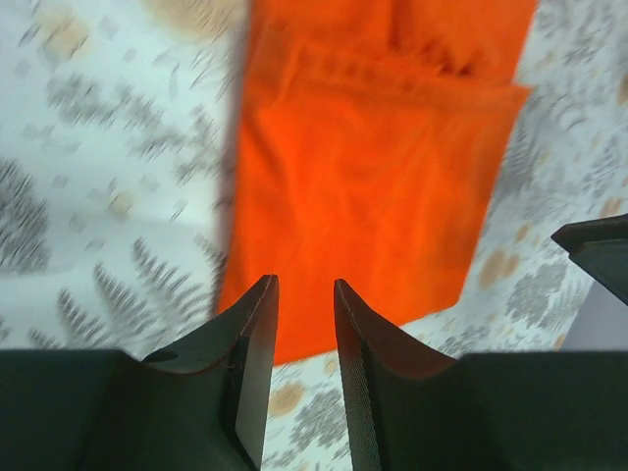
Q: The orange cloth seen at (383,105) left of the gripper?
A: no
Q: What is the forward (approach-axis) distance from the jaw tips to the orange cloth seen at (383,105)?
A: 0.102 meters
